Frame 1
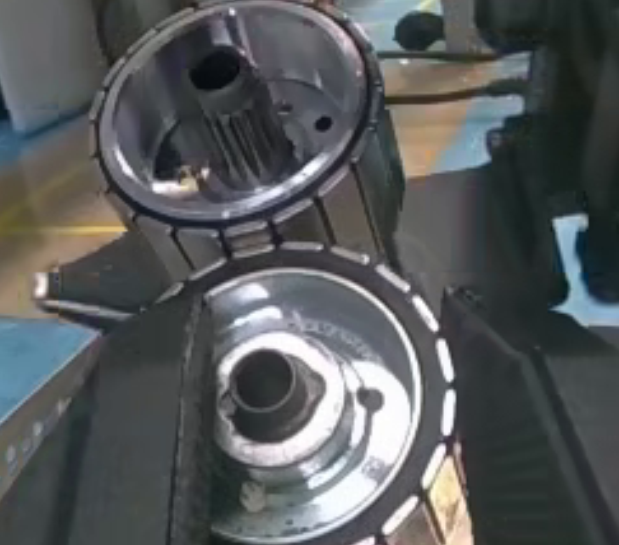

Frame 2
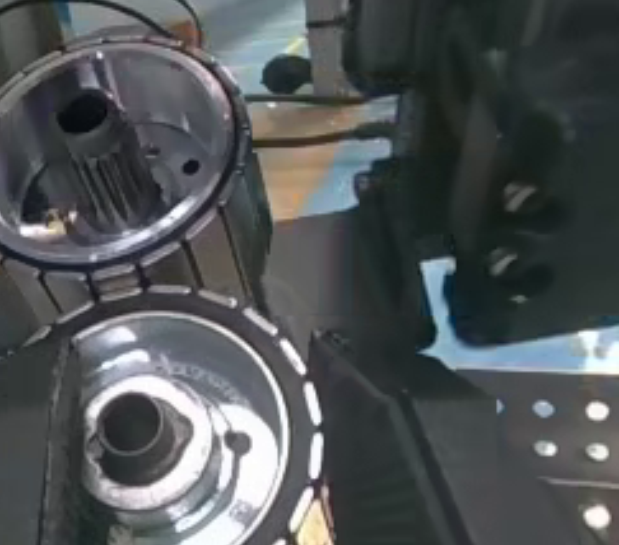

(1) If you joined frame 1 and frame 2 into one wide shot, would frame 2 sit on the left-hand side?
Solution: No
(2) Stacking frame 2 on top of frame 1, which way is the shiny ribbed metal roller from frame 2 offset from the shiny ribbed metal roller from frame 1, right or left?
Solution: Left
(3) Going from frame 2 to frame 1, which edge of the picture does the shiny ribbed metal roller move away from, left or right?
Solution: Left
